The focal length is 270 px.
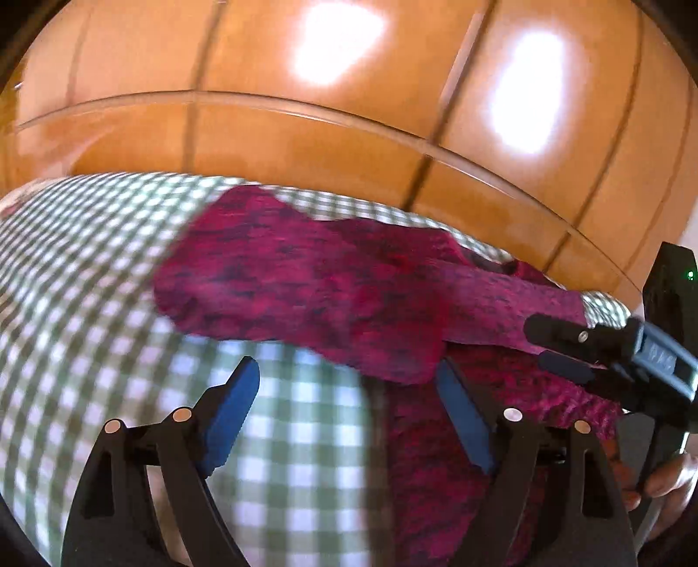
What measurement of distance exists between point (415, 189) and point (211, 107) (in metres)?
0.355

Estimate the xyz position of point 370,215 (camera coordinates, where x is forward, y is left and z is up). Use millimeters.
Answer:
(391, -34, 110)

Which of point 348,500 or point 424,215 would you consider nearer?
point 348,500

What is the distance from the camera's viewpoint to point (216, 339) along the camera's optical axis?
18.3 cm

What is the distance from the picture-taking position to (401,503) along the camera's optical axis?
12.1 centimetres

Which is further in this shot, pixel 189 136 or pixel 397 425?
pixel 189 136

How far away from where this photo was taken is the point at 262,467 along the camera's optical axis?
0.129 m

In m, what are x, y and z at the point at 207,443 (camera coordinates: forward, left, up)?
(0.060, 0.040, -0.044)

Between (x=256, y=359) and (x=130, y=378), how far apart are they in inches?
3.86

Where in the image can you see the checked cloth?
(87,270)

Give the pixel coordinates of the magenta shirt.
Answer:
(331, 287)

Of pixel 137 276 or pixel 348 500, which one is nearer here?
pixel 348 500

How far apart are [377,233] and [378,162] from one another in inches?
5.60

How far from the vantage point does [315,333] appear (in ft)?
0.616

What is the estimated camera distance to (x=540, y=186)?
0.383 meters

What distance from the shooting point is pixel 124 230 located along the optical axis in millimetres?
231

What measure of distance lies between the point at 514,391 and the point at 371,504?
0.536 feet

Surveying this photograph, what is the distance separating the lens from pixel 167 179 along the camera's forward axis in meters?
0.335

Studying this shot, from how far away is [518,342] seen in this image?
0.763ft
